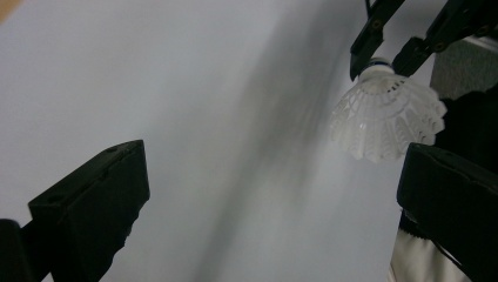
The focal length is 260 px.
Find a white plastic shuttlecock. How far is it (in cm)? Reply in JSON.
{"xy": [388, 113], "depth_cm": 17.1}
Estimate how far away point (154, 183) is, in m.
0.257
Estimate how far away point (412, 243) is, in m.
0.279
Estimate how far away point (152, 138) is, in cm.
27.0
